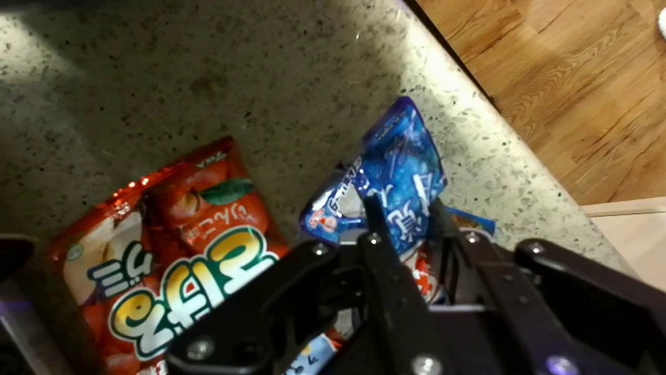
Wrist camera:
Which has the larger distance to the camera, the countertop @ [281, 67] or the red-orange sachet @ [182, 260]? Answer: The countertop is the farther one.
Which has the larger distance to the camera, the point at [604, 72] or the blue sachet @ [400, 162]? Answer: The point at [604, 72] is the farther one.
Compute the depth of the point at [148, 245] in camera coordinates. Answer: Roughly 17.7 centimetres.
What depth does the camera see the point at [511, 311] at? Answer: Maybe 8.7 centimetres.
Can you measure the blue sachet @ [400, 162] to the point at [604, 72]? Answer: Looks like 124.4 centimetres.
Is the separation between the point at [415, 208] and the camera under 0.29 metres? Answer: yes
